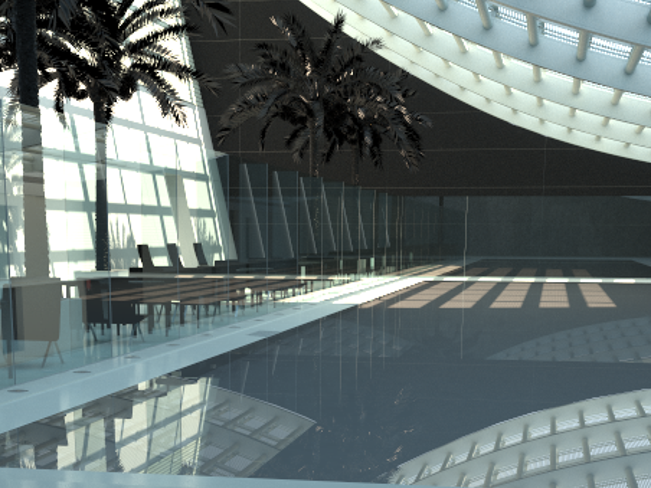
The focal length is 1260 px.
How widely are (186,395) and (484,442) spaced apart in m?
3.66

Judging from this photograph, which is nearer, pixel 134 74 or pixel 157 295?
pixel 157 295

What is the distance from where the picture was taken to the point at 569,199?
142 feet

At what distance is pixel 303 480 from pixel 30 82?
9251 mm

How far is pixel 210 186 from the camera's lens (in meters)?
19.6

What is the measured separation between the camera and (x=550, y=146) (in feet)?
146

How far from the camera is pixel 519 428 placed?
1001 centimetres

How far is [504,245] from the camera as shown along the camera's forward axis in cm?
4359

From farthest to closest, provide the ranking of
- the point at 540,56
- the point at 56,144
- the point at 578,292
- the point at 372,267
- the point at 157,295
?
the point at 372,267
the point at 578,292
the point at 540,56
the point at 157,295
the point at 56,144

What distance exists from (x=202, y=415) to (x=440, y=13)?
678 inches

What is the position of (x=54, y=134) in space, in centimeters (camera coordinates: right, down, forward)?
(-279, -109, 1348)

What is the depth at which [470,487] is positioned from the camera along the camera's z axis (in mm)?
7588

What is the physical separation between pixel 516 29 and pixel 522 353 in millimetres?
11197

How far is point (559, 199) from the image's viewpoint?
43269 millimetres

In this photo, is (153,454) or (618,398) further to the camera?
(618,398)

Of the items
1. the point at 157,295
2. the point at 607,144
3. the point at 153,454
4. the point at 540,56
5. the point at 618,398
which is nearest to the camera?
the point at 153,454

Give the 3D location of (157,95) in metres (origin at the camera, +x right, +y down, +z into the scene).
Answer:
(-3.41, -2.90, 26.82)

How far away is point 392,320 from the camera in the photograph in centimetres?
2273

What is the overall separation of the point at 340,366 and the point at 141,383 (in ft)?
9.07

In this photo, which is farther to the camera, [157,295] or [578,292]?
[578,292]

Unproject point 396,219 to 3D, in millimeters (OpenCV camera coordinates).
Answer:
(2332, -730, 42805)

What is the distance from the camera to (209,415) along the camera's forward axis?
1061 cm

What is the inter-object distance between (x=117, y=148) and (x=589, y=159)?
31.1m
